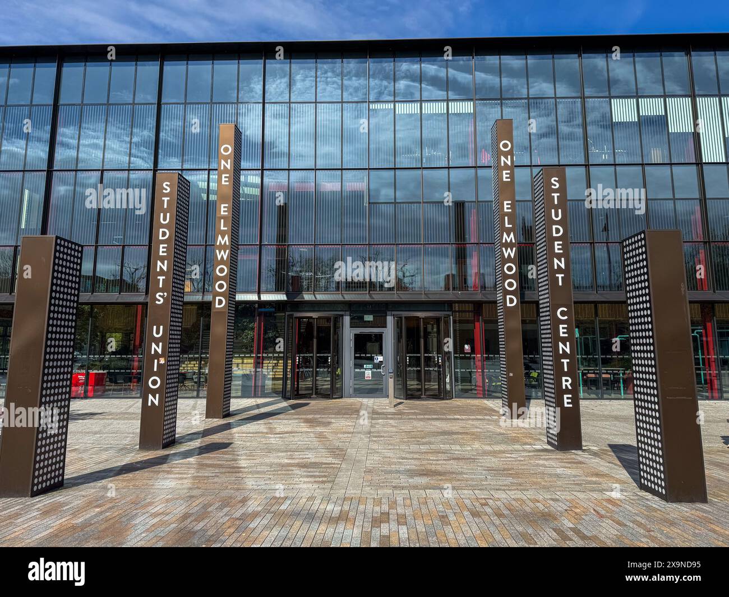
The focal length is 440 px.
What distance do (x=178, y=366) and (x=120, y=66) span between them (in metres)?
16.8

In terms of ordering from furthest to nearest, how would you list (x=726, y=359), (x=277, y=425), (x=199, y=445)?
(x=726, y=359) → (x=277, y=425) → (x=199, y=445)

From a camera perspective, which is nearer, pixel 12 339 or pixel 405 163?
pixel 12 339

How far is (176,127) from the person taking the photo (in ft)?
63.2

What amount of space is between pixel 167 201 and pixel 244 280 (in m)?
8.39

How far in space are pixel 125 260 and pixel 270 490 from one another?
15.3 meters

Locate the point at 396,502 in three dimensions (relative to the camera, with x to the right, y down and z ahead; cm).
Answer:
(44, 278, 594)

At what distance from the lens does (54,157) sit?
1905cm

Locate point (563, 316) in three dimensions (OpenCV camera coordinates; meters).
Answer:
(4.28, 0.39, 9.35)

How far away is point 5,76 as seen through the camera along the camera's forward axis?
19.4m

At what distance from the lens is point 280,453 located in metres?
8.78

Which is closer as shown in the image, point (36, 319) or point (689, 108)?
point (36, 319)

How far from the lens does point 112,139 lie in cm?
1911

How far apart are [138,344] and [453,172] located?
1517 cm

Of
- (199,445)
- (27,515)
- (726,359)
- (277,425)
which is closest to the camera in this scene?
(27,515)

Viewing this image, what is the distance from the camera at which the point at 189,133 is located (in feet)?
63.1

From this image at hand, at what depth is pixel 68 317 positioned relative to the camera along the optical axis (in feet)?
22.8

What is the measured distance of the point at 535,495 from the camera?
6.23 meters

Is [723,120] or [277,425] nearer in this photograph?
[277,425]

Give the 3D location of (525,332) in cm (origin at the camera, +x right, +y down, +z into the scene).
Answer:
(669, 141, 1805)

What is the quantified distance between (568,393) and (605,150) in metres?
14.2

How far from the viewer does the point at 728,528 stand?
200 inches

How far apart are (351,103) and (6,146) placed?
15.2 meters
